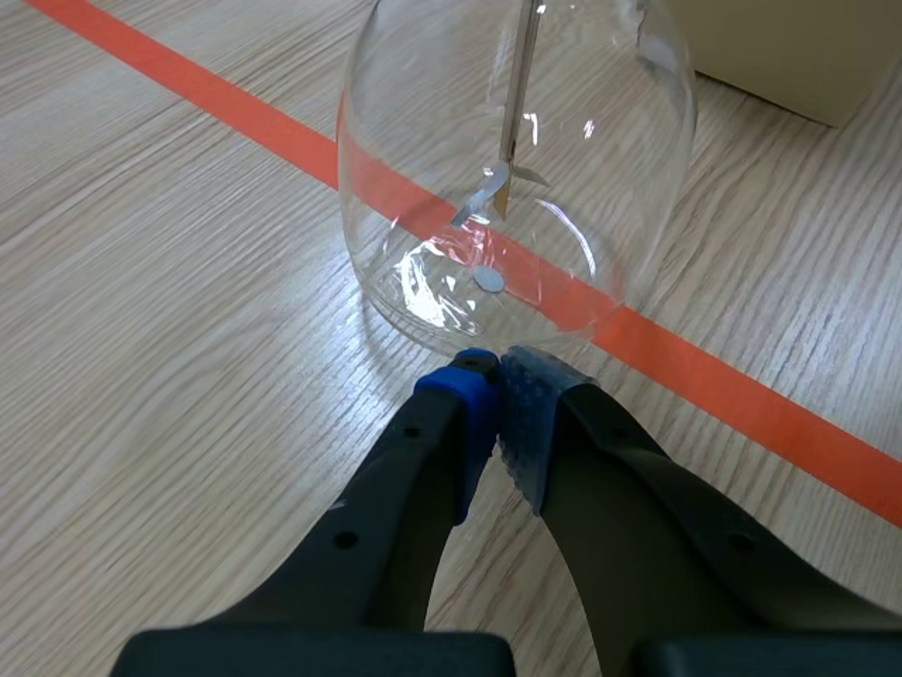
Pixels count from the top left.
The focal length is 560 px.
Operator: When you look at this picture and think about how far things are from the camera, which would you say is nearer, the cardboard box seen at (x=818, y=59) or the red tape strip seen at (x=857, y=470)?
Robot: The red tape strip
